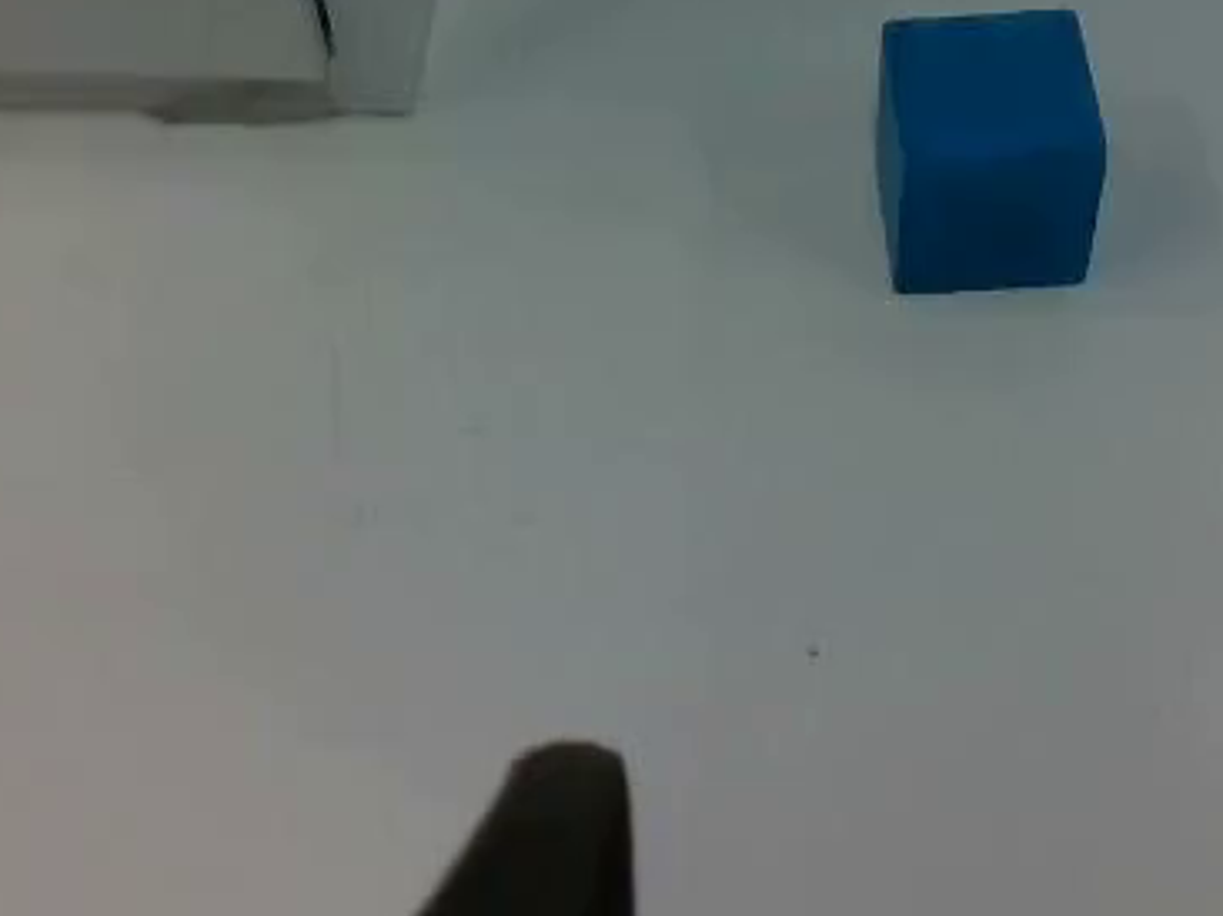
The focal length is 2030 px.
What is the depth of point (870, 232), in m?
0.528
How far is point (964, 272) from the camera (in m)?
0.508
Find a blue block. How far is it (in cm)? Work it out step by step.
Pixel: (994, 148)
Opposite edges: (983, 15), (998, 292)
Apparent size = √((998 - 983)² + (292 - 15)²) = 277 px
Real size ≈ 6.9 cm
Depth = focal length · real size / apparent size = 2030 · 6.9 / 277 = 50.6 cm
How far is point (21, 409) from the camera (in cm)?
49.9
